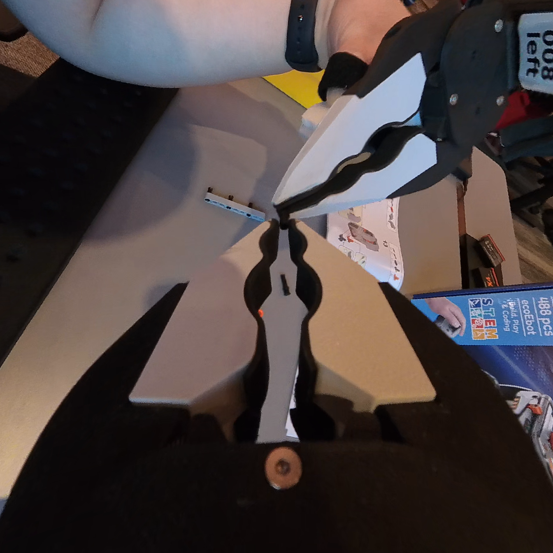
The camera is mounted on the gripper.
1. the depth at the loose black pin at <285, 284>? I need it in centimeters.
Depth: 34.6 cm.
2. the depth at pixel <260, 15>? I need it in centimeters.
Depth: 22.5 cm.
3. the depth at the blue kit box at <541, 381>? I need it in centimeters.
Depth: 29.2 cm.
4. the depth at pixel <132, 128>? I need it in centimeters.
Depth: 30.3 cm.
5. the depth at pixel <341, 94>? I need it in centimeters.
Depth: 15.0 cm.
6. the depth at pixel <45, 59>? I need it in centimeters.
Depth: 99.5 cm.
